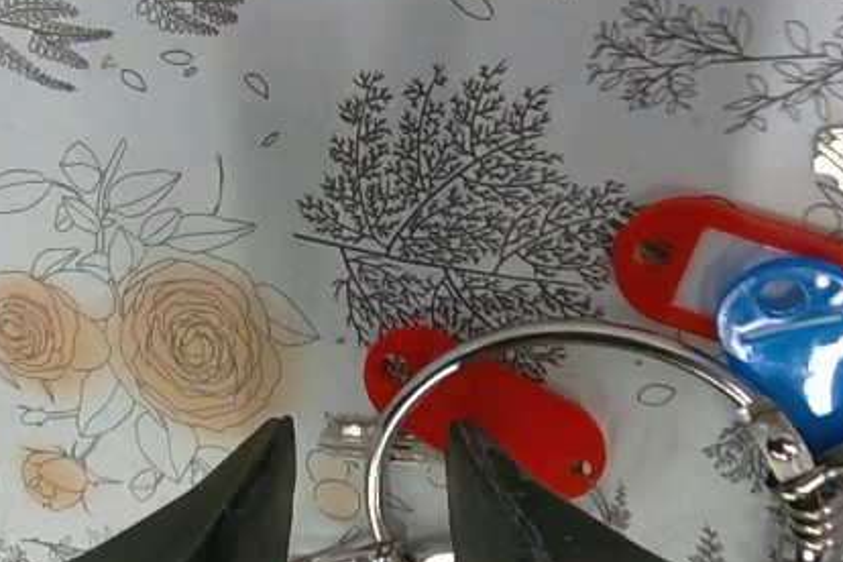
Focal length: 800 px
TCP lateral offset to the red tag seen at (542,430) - right by 0.032 m
